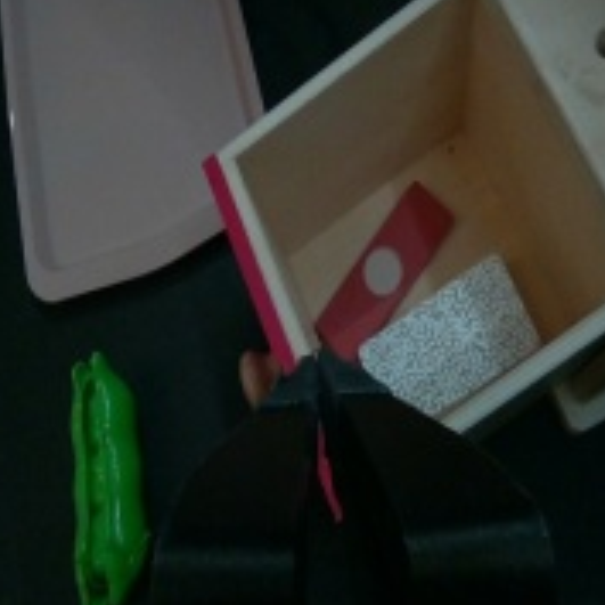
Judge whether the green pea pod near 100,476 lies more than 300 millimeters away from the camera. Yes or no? No
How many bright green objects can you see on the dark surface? There is one bright green object.
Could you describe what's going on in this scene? A black gripper reaches in from the bottom of the view, beside an open wooden box holding a red piece with a pale circle and a speckled grey-and-white block. A pale pink tray lies at the upper left, and a shiny green pod-shaped object sits at the lower left. Everything rests on a dark surface.
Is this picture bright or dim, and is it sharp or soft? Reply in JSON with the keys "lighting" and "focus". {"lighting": "dim", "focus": "soft"}
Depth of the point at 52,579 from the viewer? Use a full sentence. Measured from the camera, the point at 52,579 is 249 millimeters away.
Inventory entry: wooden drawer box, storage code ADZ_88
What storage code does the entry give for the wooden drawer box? The storage code given is ADZ_88.
